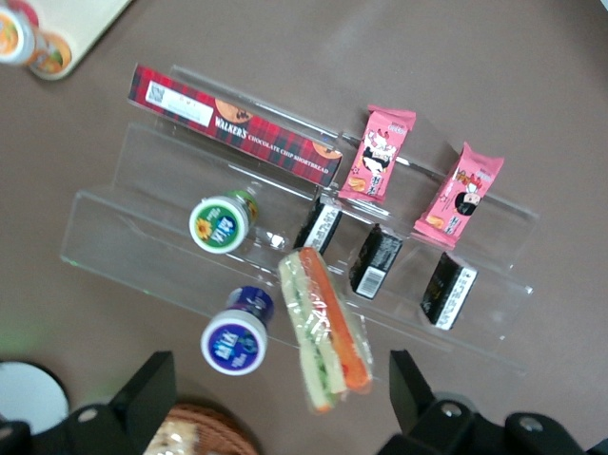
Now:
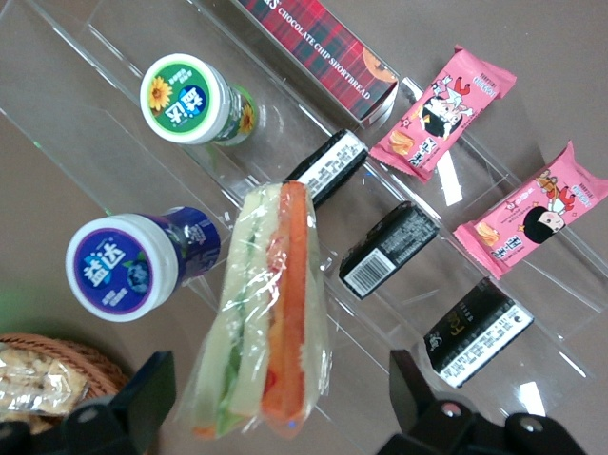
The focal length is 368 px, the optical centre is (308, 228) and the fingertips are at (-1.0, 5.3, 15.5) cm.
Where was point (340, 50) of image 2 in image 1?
[298, 149]
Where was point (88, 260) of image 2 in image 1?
[216, 346]
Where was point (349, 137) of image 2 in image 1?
[327, 207]
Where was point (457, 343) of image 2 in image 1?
[439, 302]
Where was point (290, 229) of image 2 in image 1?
[317, 280]
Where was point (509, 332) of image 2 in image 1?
[466, 285]
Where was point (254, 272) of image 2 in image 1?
[308, 314]
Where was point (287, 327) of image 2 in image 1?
[341, 338]
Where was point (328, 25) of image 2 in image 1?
[285, 136]
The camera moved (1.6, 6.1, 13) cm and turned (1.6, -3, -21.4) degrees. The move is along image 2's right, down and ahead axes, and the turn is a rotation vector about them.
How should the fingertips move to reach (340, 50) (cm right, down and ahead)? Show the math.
In image 1: (298, 149)
Lens distortion: small
Without the rotation = (298, 149) rotated by (-1.6, 3, 21.4) degrees = (344, 165)
Shift in y = 165 - 50 = 115 px
Pixels from centre = 165 - 228 = -63 px
Depth = (focal length * move down - pixels from centre * move ahead) / shift = (368 * 6.1 - (-63) * 13) / 115 = (2244.8 - (-819)) / 115 = 3063.8 / 115 = 26.6 cm
Right of the camera = (x - centre x) * depth / focal length = (340 - 308) * 26.6 / 368 = 2.3 cm
Down from the camera = (y - centre y) * depth / focal length = (50 - 228) * 26.6 / 368 = -12.9 cm
From the fingertips = (right, down, depth) - fingertips = (2.3, -12.9, 26.6) - (-1.0, 5.3, 15.5) = (3.3, -18.2, 11.1) cm
Between the fingers? no
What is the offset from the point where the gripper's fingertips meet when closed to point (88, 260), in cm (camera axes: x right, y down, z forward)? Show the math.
In image 1: (216, 346)
Lens distortion: small
Without the rotation = (216, 346) rotated by (-1.6, 3, 21.4) degrees = (197, 317)
Shift in x = 197 - 88 = 109 px
Pixels from centre = 197 - 308 = -111 px
Depth = (focal length * move right - pixels from centre * move ahead) / shift = (368 * 1.6 - (-111) * 13) / 109 = (588.8 - (-1443)) / 109 = 2031.8 / 109 = 18.6 cm
Right of the camera = (x - centre x) * depth / focal length = (88 - 308) * 18.6 / 368 = -11.1 cm
Down from the camera = (y - centre y) * depth / focal length = (260 - 228) * 18.6 / 368 = 1.6 cm
From the fingertips = (right, down, depth) - fingertips = (-11.1, 1.6, 18.6) - (-1.0, 5.3, 15.5) = (-10.1, -3.7, 3.1) cm
Between the fingers? no
